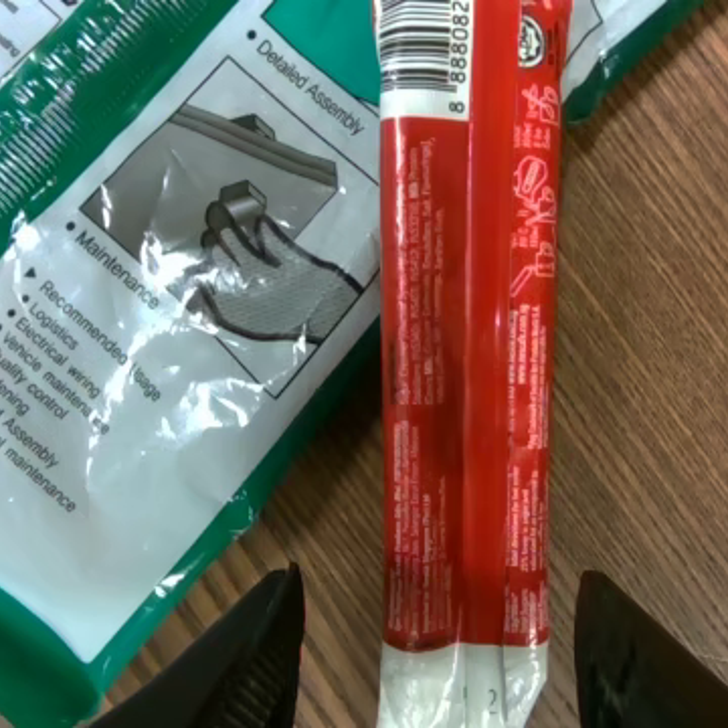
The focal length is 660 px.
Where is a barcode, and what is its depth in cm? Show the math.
Position in the image: (419, 77)
Endpoints: (381, 59), (470, 59)
Size in pixels = 470 - 381 = 89 px
Real size ≈ 1.3 cm
Depth = focal length · real size / size in pixels = 660 · 1.3 / 89 = 9.6 cm
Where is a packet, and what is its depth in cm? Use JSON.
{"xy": [87, 316], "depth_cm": 11.3}
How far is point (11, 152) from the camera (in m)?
0.114
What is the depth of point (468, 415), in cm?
9.8
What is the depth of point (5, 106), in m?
0.114
